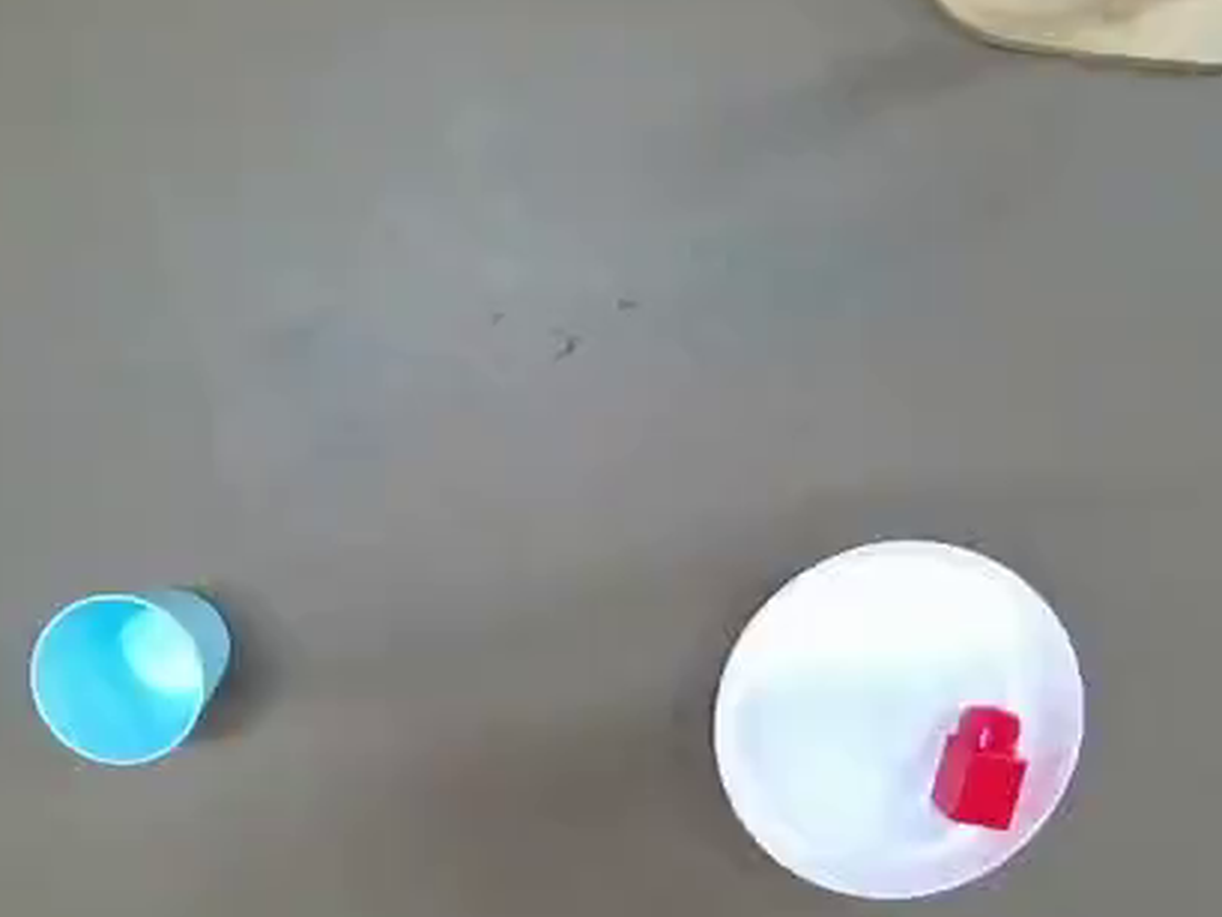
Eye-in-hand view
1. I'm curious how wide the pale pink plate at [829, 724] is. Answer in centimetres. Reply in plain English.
The estimated width of the pale pink plate at [829, 724] is 18.6 centimetres.
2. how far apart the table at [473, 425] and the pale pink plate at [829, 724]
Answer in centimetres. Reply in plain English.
The actual distance between the table at [473, 425] and the pale pink plate at [829, 724] is close to 23.2 centimetres.
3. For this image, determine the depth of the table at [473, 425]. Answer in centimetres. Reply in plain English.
Relative to the camera, the table at [473, 425] sits at a depth of 56.4 centimetres.
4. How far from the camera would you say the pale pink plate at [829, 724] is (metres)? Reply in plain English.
Along the camera's viewing axis, the pale pink plate at [829, 724] is 0.584 metres out.
